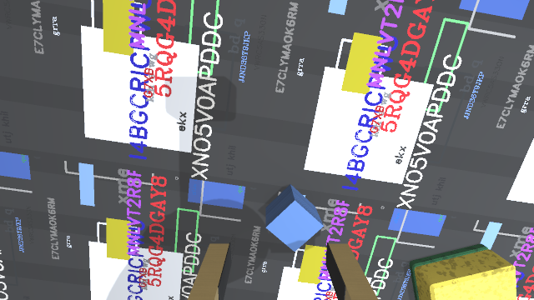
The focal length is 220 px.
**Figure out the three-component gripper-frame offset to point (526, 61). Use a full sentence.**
The hand-frame displacement from the fingertips to point (526, 61) is 170 mm right, 124 mm up and 37 mm forward.

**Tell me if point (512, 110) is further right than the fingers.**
yep

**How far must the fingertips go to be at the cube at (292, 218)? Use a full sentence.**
The distance from the fingertips to the cube at (292, 218) is 24 mm.

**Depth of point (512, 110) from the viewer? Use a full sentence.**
Along the camera's viewing axis, point (512, 110) is 161 mm out.

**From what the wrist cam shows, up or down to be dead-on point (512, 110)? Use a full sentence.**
In the wrist camera frame, the gripper points at point (512, 110) by going up.

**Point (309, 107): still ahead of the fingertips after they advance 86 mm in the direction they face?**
nope

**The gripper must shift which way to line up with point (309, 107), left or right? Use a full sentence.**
The side of the gripper that point (309, 107) is on is the right.

